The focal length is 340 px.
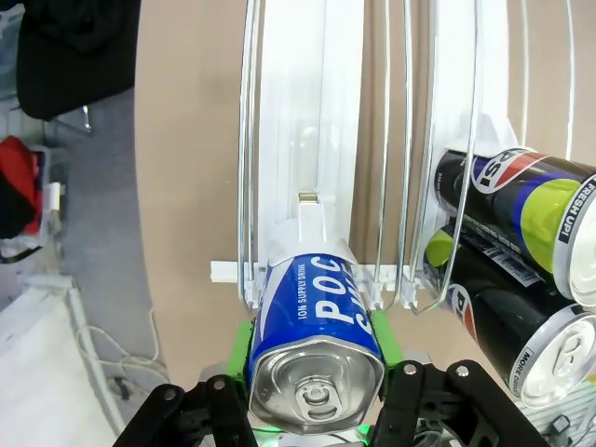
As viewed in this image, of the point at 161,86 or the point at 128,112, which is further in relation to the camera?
the point at 128,112

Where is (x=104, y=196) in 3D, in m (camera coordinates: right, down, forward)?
(-0.729, -0.121, 1.130)

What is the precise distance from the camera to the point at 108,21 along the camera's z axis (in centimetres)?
56.6

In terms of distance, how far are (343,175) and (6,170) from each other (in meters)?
1.191

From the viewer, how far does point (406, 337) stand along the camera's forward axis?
0.275m

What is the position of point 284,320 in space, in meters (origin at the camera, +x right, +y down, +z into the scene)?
(-0.005, 0.031, 0.113)

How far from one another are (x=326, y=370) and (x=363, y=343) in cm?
1.5

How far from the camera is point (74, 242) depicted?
1183mm

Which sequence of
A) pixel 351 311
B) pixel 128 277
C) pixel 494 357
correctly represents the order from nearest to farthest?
pixel 351 311 → pixel 494 357 → pixel 128 277

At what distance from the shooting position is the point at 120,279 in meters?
1.226

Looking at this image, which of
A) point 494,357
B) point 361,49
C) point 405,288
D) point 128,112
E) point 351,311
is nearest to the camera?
point 351,311

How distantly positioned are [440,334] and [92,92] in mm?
847

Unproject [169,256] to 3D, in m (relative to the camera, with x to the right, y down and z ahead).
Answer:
(-0.100, 0.021, 0.249)

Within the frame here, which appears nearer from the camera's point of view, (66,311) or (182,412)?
(182,412)

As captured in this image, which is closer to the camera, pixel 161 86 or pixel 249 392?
pixel 249 392

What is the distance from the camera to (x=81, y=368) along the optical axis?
4.269 ft

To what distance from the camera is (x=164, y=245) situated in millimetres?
245

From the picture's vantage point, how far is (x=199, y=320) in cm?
26.6

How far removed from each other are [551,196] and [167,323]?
282 millimetres

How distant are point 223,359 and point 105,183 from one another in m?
1.098

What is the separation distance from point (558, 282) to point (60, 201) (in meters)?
1.482

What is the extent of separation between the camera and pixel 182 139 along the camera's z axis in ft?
0.727

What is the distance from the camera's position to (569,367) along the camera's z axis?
11.1 centimetres
